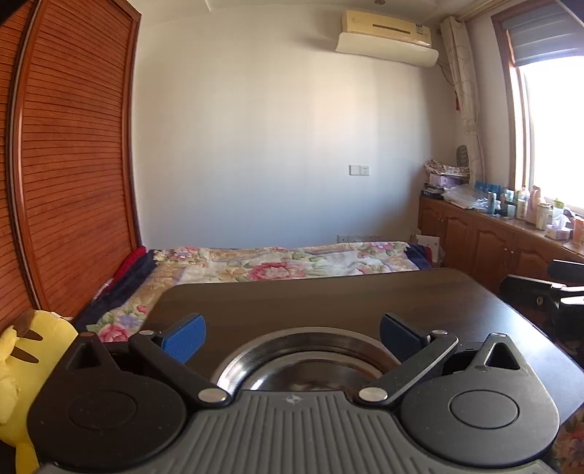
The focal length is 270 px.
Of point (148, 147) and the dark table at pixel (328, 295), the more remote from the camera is point (148, 147).
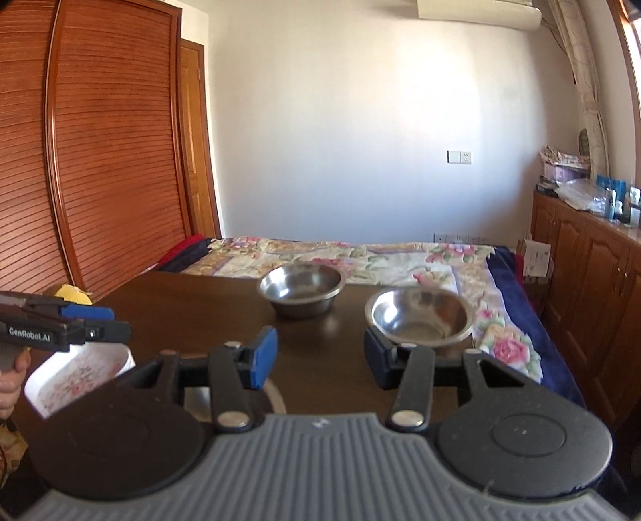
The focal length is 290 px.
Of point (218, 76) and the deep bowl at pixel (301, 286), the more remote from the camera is point (218, 76).
